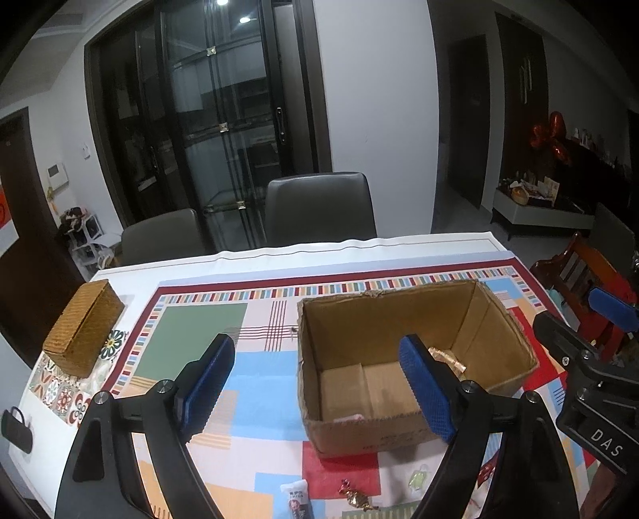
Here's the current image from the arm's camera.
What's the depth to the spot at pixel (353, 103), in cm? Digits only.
99.9
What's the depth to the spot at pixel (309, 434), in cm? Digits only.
17.5
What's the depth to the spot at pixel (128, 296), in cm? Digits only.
57.0
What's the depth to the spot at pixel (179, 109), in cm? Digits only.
107.1
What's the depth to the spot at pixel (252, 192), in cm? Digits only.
144.3
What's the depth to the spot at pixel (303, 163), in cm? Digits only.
131.1
